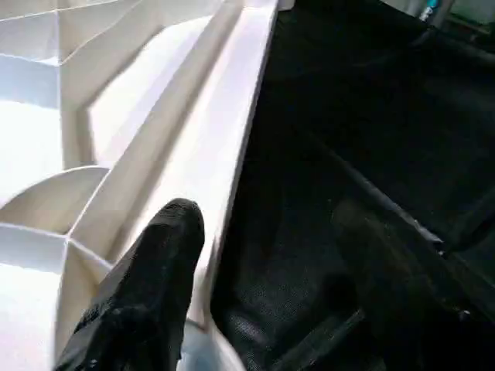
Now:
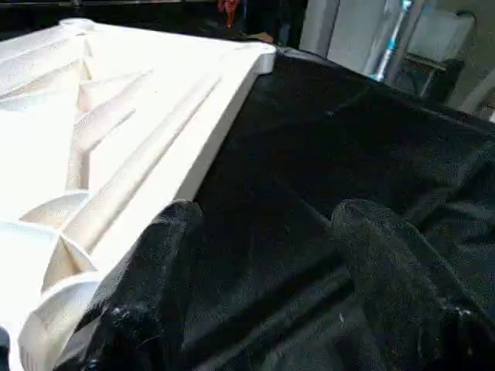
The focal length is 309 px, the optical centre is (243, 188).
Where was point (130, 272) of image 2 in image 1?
on the gripper
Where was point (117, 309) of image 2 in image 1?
on the gripper
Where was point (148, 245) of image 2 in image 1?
on the gripper
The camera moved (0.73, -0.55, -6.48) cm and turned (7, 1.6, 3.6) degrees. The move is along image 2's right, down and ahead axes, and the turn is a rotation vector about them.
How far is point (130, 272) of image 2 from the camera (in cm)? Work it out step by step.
Match in image 1: it moves with the camera, so can't triangulate
Estimated depth ≈ 6.7 cm
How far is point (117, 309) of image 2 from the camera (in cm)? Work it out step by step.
Match in image 1: it moves with the camera, so can't triangulate
Estimated depth ≈ 5.7 cm
